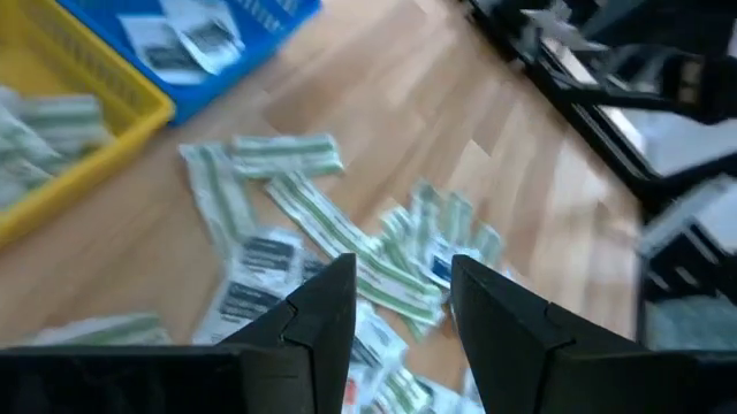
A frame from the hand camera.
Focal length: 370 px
(1) Side of the white packet at (x=265, y=266) with respect to the end effector: left or right? Reply in plain English.
Solution: That's left.
(2) Would moving the gripper 24 centimeters in its pointing direction leave it still before the white packet at (x=265, y=266)? Yes or no?
Solution: no
